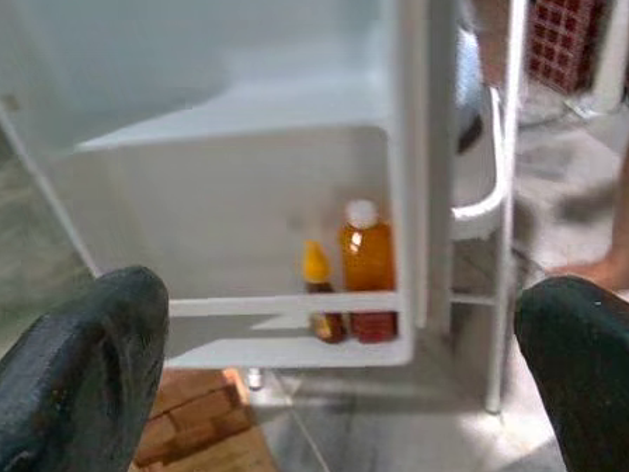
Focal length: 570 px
1. By how much does the camera's distance to the spot at pixel column 127, row 208 exceed its distance to the spot at pixel column 121, row 281, in cm?
49.8
2. By how much does the camera's distance to the spot at pixel column 250, row 410 exceed its distance to the spot at pixel column 305, row 328, in cm?
24.0
3. By how much does the camera's distance to the spot at pixel column 326, row 108 exceed its distance to the spot at pixel column 583, row 446, in cm?
40.9
